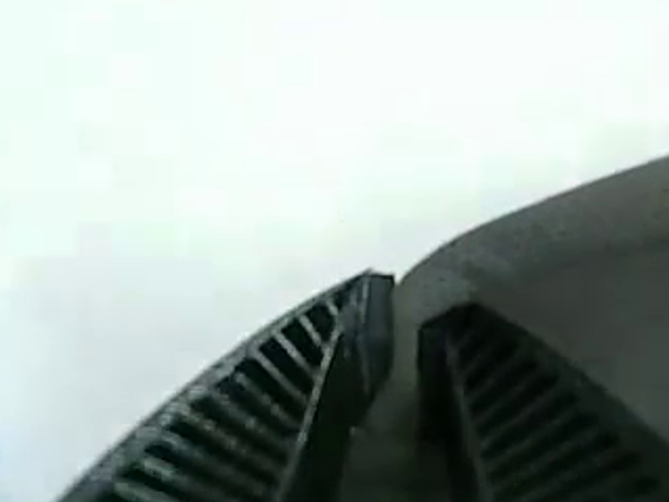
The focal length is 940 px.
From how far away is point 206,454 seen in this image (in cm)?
9.9

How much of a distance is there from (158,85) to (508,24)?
0.398 ft

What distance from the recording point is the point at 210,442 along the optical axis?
0.329ft

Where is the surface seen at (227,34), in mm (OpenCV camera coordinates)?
(-36, -73, 320)

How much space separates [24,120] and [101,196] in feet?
0.164

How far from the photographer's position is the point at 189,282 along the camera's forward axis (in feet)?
0.959

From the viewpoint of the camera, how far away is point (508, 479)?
0.300 feet

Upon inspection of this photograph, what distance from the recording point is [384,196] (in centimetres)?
27.6

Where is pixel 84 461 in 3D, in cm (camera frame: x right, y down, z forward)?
(-6.9, 5.8, 28.6)

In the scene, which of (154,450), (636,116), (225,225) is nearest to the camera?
(154,450)

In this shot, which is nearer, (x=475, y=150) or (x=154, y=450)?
(x=154, y=450)

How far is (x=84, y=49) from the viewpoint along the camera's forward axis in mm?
344

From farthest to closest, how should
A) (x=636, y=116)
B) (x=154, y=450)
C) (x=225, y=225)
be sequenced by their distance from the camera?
(x=225, y=225) → (x=636, y=116) → (x=154, y=450)

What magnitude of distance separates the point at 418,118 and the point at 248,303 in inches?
2.89

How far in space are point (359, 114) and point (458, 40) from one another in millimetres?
38

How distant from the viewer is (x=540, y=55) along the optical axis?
271mm

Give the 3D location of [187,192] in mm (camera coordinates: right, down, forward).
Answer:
(-46, -19, 304)

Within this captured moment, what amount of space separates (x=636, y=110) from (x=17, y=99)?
8.53 inches

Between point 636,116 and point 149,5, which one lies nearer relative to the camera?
point 636,116

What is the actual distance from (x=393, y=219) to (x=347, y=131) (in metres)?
0.034

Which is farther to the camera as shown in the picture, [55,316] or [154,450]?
[55,316]

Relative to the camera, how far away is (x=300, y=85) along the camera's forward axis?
30.1cm

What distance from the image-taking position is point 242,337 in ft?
0.917
